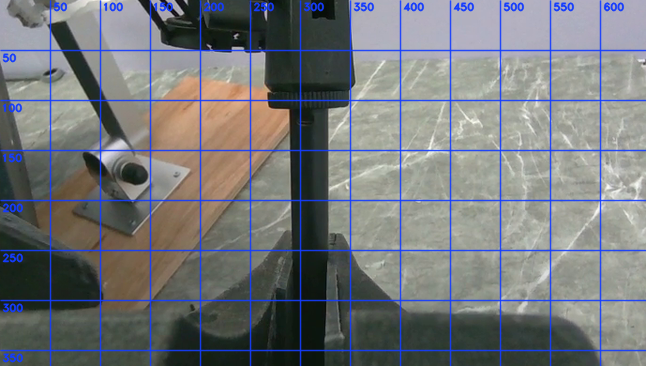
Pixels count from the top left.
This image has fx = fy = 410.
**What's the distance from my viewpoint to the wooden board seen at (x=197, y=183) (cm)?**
46.3

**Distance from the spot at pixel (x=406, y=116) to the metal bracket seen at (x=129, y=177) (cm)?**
32.5

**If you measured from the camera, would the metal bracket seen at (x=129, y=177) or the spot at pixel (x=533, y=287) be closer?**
spot at pixel (x=533, y=287)

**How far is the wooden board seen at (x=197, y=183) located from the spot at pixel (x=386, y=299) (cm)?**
41.1

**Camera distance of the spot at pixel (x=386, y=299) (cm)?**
8.4

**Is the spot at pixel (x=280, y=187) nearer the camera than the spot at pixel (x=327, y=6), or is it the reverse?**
spot at pixel (x=327, y=6)

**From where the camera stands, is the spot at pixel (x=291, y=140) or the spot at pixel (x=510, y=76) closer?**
spot at pixel (x=291, y=140)

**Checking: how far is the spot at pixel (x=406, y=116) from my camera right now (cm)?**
50.5

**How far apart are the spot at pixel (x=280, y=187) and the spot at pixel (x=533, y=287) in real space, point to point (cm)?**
26.7

